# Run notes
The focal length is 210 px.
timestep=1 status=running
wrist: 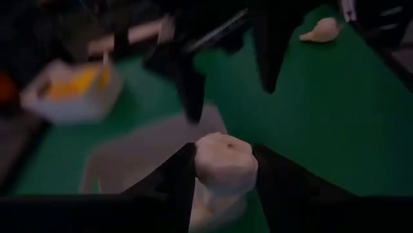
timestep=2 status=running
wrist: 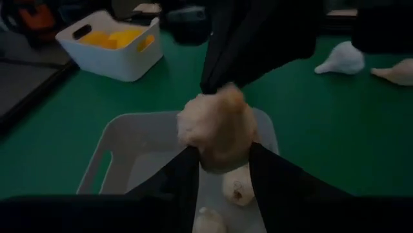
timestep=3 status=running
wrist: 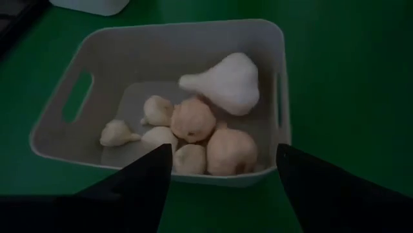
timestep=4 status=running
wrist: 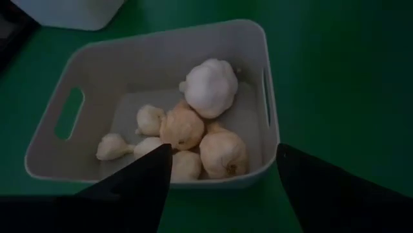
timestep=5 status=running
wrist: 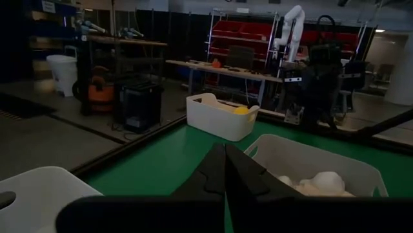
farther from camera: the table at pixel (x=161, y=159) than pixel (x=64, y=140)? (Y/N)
N

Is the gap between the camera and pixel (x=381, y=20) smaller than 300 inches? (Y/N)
Y

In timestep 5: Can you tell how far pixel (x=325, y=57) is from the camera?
20.9 inches

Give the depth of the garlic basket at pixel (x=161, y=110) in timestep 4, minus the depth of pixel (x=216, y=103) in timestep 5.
-18.4 inches

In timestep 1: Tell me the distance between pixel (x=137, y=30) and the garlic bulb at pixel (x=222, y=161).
26.7 inches

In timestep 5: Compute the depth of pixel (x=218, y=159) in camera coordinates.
3.4 inches

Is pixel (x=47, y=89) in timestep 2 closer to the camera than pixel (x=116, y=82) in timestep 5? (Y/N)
Y

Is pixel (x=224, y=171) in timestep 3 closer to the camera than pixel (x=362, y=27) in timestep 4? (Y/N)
Y

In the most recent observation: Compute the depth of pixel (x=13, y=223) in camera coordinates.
9.3 inches

